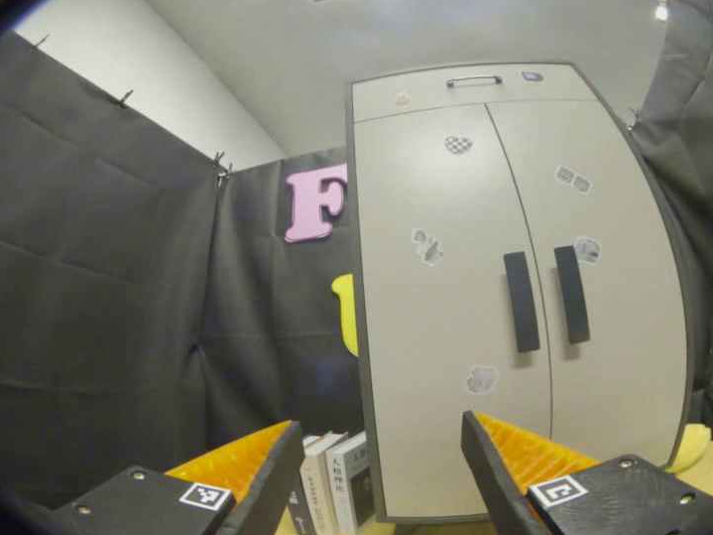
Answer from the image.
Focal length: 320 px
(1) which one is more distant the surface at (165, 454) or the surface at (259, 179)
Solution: The surface at (259, 179).
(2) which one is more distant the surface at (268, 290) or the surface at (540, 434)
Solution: The surface at (268, 290).
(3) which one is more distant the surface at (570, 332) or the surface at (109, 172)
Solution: The surface at (109, 172).
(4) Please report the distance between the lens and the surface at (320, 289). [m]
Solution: 1.094 m.
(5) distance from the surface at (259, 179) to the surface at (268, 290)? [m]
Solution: 0.574 m.
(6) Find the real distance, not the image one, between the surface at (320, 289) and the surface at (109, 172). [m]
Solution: 0.881 m.
